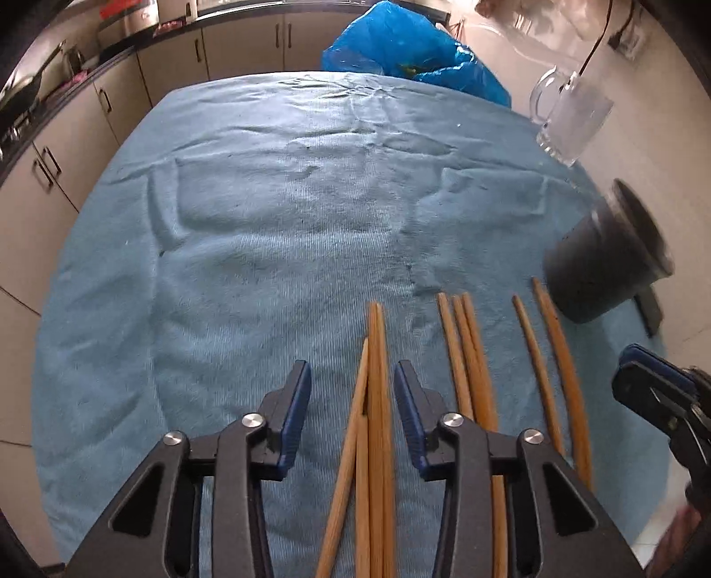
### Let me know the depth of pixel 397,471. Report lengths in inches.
Approximately 4.7 inches.

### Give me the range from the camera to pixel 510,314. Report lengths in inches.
Approximately 6.6 inches.

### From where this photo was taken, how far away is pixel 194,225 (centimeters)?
Approximately 16.6 centimeters.

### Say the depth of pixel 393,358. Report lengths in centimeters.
Approximately 14.6 centimeters.

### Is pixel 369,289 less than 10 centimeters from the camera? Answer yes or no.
No.

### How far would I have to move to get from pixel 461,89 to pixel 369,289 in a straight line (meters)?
Approximately 0.476 meters.

